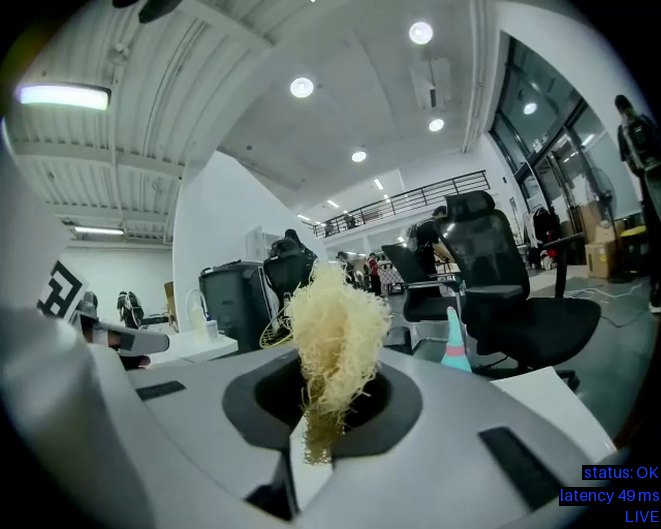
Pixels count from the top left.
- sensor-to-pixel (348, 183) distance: 6.04 m
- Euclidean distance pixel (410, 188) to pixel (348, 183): 2.48 m
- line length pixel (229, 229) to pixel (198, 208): 1.11 m
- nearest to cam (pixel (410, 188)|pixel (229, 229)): pixel (229, 229)
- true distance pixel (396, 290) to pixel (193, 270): 4.60 m
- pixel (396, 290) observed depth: 4.37 m
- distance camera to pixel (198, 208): 1.33 m
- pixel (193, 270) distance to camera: 1.22 m
